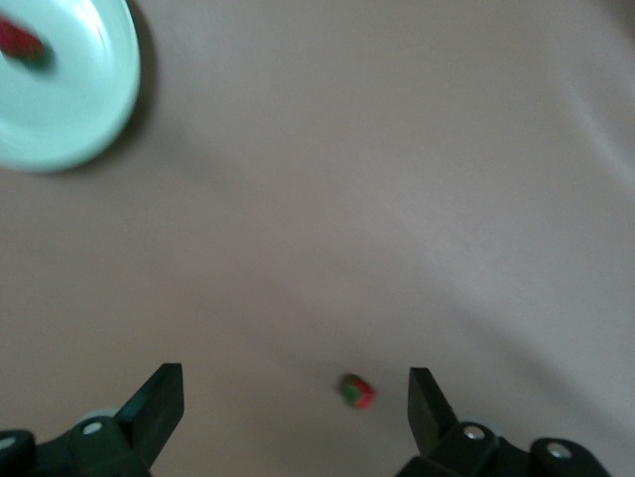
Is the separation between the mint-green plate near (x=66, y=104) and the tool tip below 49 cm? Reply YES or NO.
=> YES
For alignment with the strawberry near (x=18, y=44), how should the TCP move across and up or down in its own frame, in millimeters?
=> left: 237 mm, then up: 210 mm
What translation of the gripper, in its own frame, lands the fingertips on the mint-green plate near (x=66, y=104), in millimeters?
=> left: 220 mm, then up: 170 mm, then forward: 196 mm
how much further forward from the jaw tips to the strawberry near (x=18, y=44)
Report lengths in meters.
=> 0.167 m
